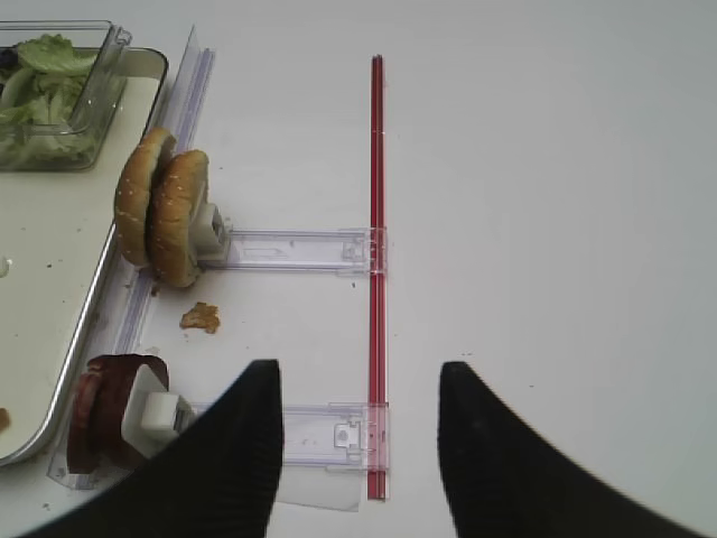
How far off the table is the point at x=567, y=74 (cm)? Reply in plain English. Its height is 0.0 centimeters.
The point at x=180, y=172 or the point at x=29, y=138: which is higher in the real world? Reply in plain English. It's the point at x=180, y=172.
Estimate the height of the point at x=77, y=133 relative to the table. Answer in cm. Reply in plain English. Its height is 3.2 centimeters.
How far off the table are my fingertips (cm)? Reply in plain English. The tips are 21.4 centimeters up.
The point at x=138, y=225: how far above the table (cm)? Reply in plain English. Its height is 7.4 centimeters.
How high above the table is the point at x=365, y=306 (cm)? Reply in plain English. It's 0.0 centimeters up.
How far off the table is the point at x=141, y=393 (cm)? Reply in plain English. Its height is 5.6 centimeters.
